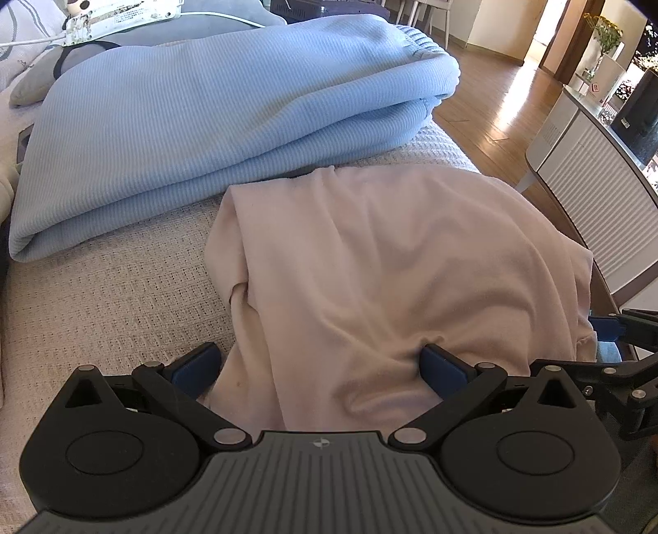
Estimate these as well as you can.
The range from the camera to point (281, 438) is six centimetres.
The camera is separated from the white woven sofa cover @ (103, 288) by fourteen centimetres.
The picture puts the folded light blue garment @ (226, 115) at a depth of fifteen centimetres.
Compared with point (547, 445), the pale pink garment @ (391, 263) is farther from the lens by ten centimetres.
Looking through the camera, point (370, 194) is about sixteen centimetres away.
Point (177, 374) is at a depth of ten centimetres.
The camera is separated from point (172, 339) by fourteen centimetres.
